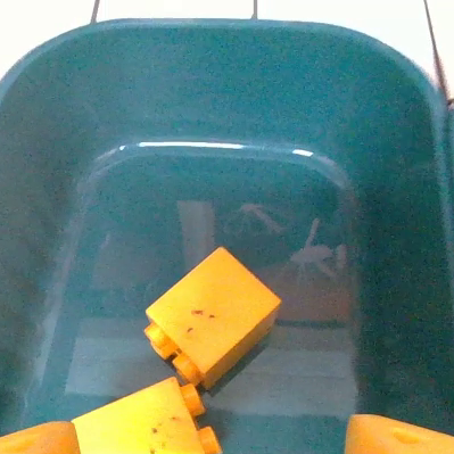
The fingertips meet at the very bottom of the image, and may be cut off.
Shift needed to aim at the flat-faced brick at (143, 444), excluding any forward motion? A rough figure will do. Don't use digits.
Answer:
two centimetres left, four centimetres down
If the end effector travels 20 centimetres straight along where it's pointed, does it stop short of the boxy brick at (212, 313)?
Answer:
no
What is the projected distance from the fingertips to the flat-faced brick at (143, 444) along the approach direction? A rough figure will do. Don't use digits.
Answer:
four centimetres
